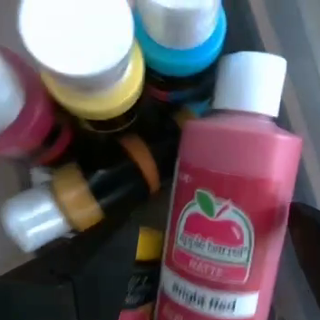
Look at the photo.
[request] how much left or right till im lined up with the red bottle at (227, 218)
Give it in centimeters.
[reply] 0.2 centimetres right.
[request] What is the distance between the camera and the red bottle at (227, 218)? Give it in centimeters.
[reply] 10.0 centimetres.
